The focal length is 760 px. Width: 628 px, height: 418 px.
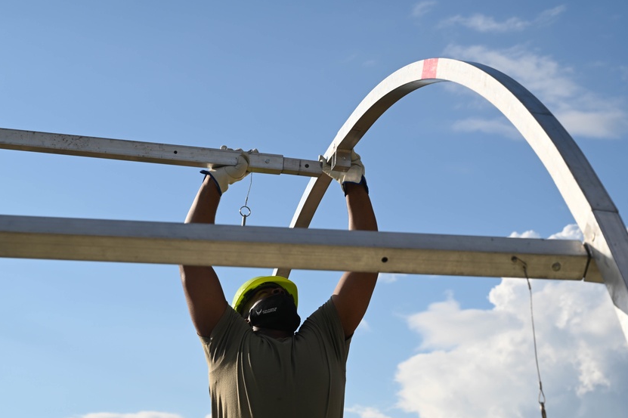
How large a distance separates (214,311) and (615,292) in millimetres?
2110

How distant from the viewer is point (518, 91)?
11.8ft

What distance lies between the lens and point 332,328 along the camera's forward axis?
439cm

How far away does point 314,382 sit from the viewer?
13.1 ft

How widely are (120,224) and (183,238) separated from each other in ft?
0.83

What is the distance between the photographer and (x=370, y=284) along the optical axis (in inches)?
179

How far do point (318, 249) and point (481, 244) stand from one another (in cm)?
66

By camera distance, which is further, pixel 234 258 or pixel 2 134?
pixel 2 134

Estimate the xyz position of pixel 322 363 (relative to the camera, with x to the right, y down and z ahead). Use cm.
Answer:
(4, 83, 411)

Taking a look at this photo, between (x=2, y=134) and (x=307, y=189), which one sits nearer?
(x=2, y=134)

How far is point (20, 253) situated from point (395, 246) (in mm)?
1470

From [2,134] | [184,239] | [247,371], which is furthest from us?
[2,134]

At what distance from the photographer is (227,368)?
401 centimetres

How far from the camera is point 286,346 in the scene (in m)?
4.11

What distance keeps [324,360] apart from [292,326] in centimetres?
35

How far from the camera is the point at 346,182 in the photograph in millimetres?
5193

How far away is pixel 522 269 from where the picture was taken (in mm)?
3165

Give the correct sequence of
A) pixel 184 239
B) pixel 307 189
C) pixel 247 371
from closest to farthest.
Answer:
pixel 184 239 < pixel 247 371 < pixel 307 189

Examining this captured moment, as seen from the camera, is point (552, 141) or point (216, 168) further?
point (216, 168)

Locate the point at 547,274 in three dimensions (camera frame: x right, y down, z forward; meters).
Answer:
(0.96, 0.27, 3.17)

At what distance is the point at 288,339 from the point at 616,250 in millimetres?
1884

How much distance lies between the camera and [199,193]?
461cm

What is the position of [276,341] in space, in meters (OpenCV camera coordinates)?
(-0.20, 0.72, 4.16)
